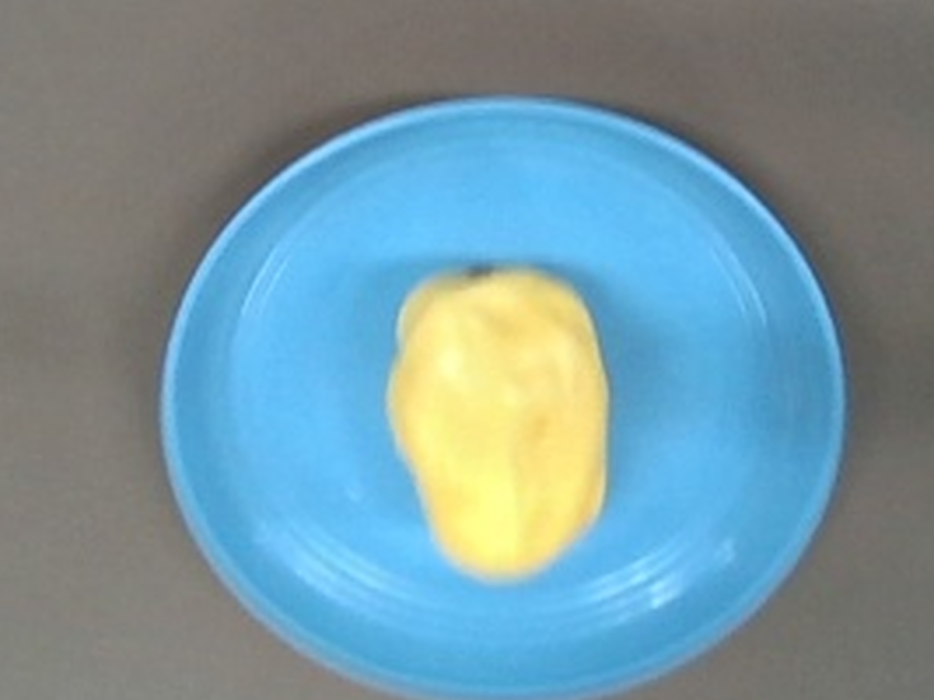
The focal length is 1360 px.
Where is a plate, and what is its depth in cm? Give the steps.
Location: (715, 323)
Edges: (162, 402), (844, 402)
Apparent span = 844 - 162 = 682 px
True span ≈ 20.0 cm
Depth = focal length · true span / apparent span = 1360 · 20.0 / 682 = 39.9 cm
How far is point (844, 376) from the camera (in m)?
0.409
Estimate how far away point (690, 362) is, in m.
0.401
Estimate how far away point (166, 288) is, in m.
0.403
